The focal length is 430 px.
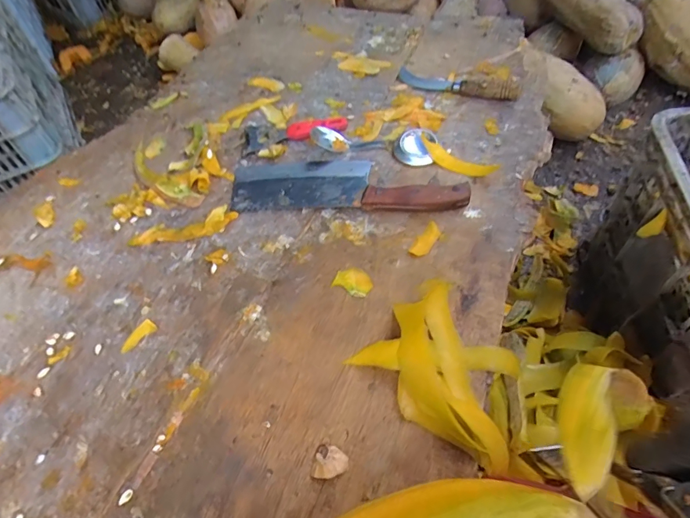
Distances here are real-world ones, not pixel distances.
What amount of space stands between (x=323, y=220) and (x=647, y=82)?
0.67 metres

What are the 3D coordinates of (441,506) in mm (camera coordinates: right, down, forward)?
(50, 128, 221)

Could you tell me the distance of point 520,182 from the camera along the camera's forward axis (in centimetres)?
50.0

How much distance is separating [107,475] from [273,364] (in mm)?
159

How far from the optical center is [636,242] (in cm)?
53.8

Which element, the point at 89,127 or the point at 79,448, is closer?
the point at 79,448

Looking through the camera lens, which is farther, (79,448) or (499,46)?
(499,46)

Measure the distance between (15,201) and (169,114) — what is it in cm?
22.2

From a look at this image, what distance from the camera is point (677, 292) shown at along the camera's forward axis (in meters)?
0.48

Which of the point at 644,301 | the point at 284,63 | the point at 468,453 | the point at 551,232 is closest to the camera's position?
the point at 468,453

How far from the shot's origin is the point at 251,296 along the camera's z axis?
1.468 ft

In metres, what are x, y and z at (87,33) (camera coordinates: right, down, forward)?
(-0.666, -0.585, 1.106)

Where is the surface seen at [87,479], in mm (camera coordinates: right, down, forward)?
(-210, 181, 349)

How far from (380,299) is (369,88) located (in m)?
0.33

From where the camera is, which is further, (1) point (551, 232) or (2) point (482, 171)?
(1) point (551, 232)

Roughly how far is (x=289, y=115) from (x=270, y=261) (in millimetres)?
236

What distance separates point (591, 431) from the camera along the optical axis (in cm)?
21.6

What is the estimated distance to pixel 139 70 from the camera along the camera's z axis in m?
1.05

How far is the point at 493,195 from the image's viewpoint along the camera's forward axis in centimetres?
49.5

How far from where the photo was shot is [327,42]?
66.2 cm

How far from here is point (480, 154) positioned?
529 millimetres

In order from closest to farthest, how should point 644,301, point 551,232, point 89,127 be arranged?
point 644,301 < point 551,232 < point 89,127

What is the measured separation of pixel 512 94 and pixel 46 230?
0.59 meters
